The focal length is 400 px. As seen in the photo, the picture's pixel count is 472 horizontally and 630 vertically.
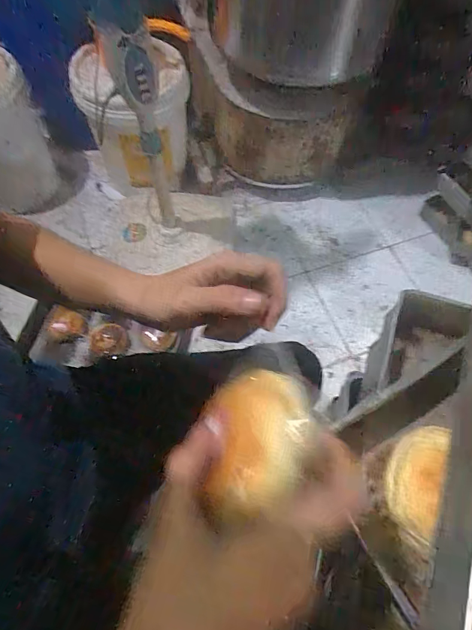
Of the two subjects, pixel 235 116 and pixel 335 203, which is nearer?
pixel 235 116

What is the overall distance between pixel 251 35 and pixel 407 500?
2.923 ft

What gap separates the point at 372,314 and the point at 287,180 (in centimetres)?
48.2

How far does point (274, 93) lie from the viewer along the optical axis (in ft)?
3.180

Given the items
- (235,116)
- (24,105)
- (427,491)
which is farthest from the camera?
(235,116)

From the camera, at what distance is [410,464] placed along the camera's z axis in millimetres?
325

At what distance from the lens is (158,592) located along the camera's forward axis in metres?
0.206

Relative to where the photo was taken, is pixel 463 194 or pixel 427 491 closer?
pixel 427 491

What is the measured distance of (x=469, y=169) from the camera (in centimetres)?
108.4

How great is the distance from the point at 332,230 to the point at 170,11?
2.583 feet

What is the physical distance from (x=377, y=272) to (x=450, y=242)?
0.790 feet

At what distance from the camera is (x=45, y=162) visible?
1050 mm

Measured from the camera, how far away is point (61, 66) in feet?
3.390

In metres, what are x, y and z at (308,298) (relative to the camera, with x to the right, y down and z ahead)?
(0.216, -0.049, 1.177)

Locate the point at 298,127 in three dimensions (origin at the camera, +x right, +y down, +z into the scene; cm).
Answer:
(16.9, -50.6, 107.4)

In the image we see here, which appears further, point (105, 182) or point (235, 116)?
point (105, 182)

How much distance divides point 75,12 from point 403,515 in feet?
3.627

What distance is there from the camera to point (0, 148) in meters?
0.970

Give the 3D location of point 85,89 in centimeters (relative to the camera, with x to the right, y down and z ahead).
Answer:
(-35.3, -52.7, 93.1)

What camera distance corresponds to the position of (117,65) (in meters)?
0.702

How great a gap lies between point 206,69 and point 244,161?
26.3 cm

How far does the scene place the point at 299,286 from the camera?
47.02 inches

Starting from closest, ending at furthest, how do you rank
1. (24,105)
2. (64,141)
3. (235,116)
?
1. (24,105)
2. (235,116)
3. (64,141)
